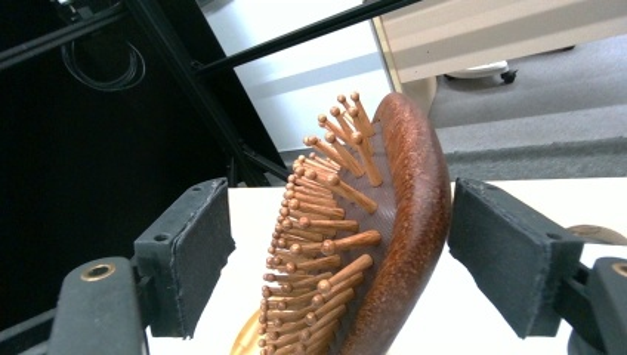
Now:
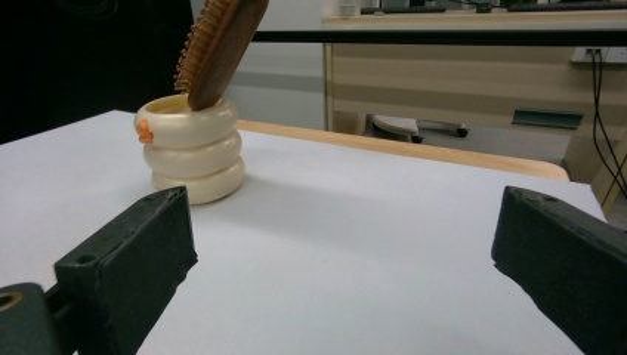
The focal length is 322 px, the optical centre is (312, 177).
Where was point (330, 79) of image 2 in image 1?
[387, 49]
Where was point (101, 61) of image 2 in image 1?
[150, 124]
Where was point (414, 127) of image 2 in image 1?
[504, 63]
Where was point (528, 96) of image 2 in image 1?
out of view
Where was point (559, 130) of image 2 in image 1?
out of view
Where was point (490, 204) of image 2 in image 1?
out of view
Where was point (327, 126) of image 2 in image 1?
hidden
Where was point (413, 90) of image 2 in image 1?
[501, 25]
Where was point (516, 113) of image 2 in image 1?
out of view
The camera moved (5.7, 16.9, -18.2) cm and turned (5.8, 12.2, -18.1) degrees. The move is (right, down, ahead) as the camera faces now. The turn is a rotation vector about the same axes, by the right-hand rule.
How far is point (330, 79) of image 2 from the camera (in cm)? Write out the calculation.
In image 1: (387, 49)
Lens distortion: small
Corrected for the turn = (387, 49) rotated by (-5.8, -12.2, 18.1) degrees = (345, 106)
Shift in y = 106 − 79 = 27 px
Pixels from centre = 106 − 177 = -71 px
Depth = (focal length × move down − pixels from centre × move ahead) ÷ shift = (322 × 16.9 − (-71) × (-18.2)) ÷ 27 = (5441.8 − 1292.2) ÷ 27 = 4149.6 ÷ 27 = 153.7 cm
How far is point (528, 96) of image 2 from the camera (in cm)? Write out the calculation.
In image 1: out of view, so can't triangulate
Depth by eye ≈ 120.7 cm
